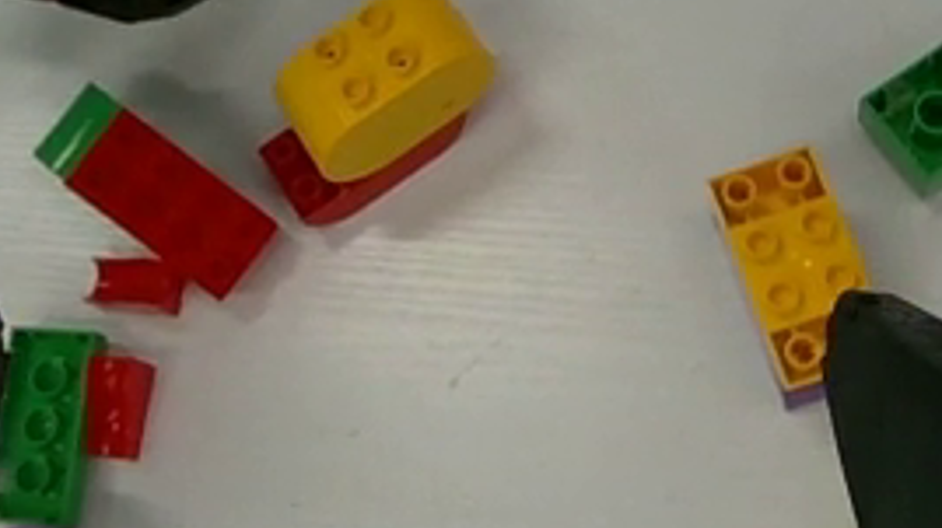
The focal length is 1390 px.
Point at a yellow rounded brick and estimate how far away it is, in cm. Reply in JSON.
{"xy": [404, 64], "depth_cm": 40.5}
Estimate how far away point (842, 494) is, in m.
0.389
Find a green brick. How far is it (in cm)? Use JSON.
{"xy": [933, 117], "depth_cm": 40.6}
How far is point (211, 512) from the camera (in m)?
0.434
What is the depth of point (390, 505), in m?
0.421
